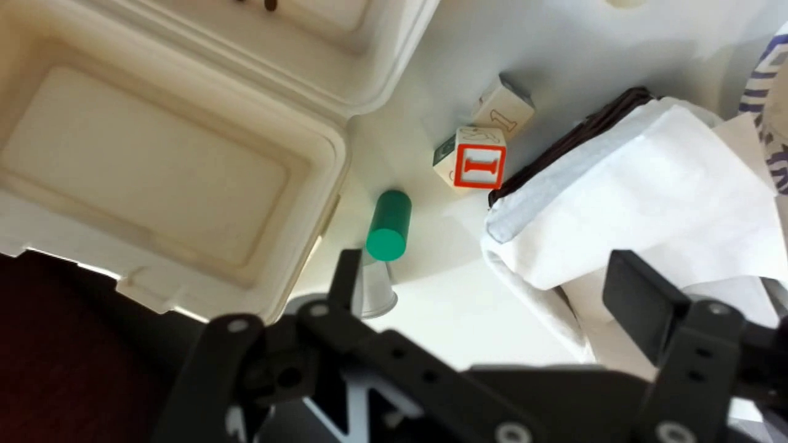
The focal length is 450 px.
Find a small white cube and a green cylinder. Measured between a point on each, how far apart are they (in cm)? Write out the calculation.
Small white cube: at (505, 111), depth: about 29.0 cm
Green cylinder: at (386, 237), depth: about 31.3 cm
Gap in the image plane: about 11.2 cm
Depth gap = 31.3 - 29.0 = 2.3 cm
Total distance = sqrt(gap in the image plane^2 + depth gap^2) = sqrt(11.2^2 + 2.3^2) = 11.4 cm
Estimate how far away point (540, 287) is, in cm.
27.5
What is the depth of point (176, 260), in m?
0.290
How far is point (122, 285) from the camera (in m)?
0.254
